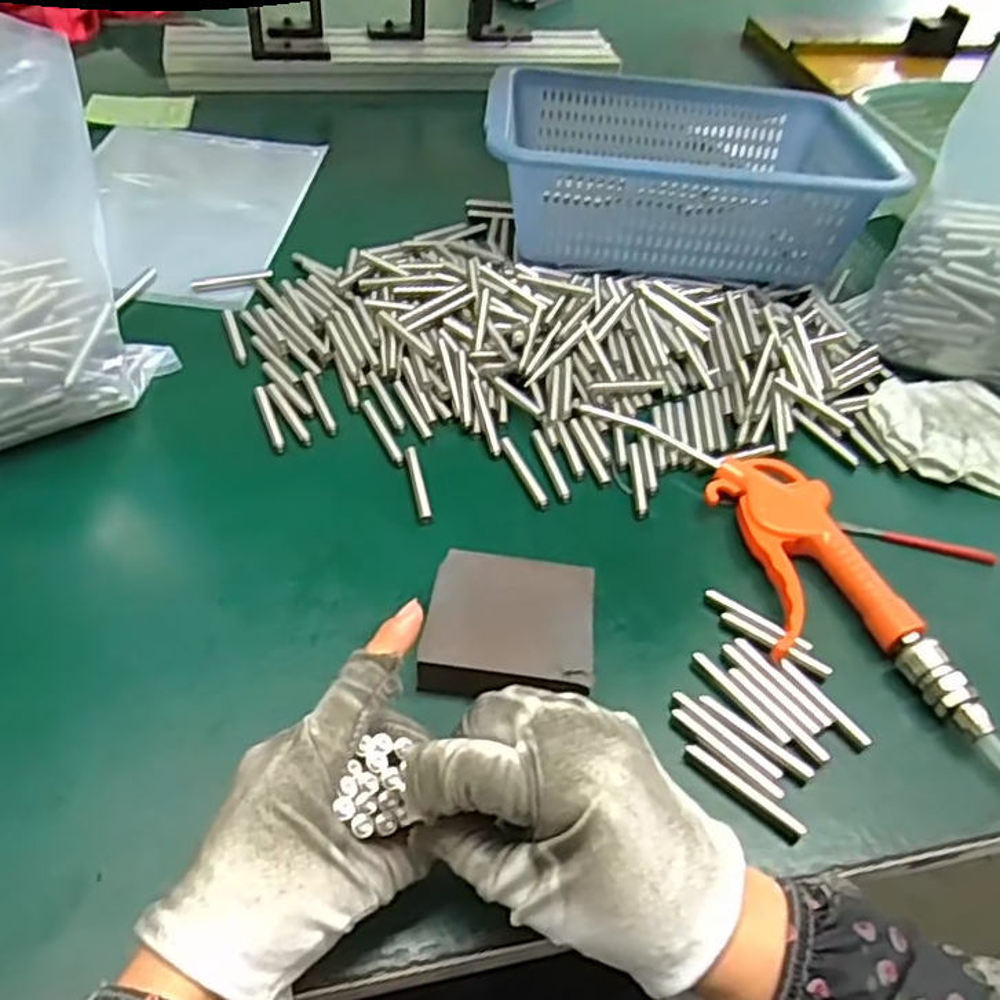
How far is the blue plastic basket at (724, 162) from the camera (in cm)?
66.7
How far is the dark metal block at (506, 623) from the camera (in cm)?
40.0
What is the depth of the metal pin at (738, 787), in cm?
36.1
